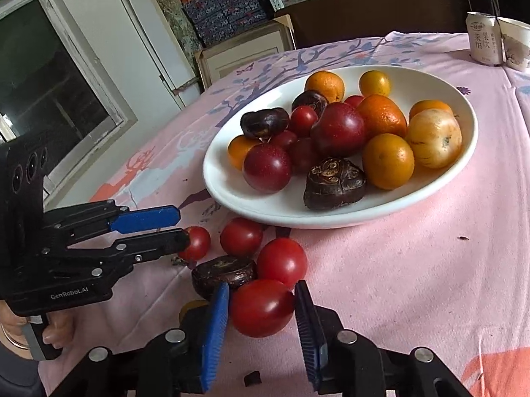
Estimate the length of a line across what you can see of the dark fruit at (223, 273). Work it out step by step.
Real size ≈ 4.2 cm
Edges: (193, 287), (253, 260)
Size in pixels = √((253 − 193)² + (287 − 260)²) = 66 px
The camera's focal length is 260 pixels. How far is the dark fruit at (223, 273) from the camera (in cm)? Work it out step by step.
Distance from the camera = focal length × real size / size in pixels = 260 × 4.2 / 66 = 16.5 cm
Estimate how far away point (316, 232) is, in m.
0.177
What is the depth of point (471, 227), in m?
0.125
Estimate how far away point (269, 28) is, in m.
1.036
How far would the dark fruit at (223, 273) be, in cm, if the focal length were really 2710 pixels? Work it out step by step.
Distance from the camera = focal length × real size / size in pixels = 2710 × 4.2 / 66 = 172.5 cm
